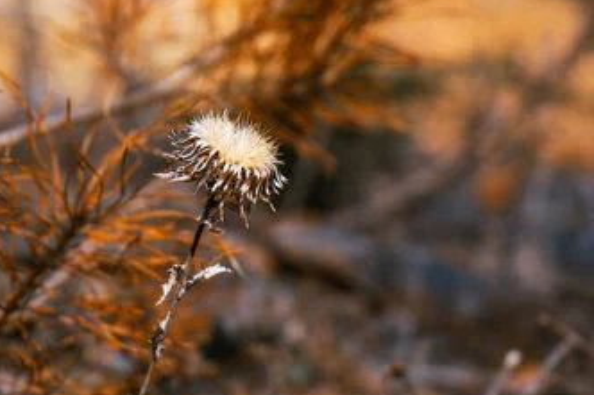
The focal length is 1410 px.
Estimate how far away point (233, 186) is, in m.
0.34
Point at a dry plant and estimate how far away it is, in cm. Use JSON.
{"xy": [226, 183], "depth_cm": 34.2}
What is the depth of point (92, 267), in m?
0.45
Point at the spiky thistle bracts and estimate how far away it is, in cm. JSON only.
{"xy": [228, 161], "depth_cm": 34.1}
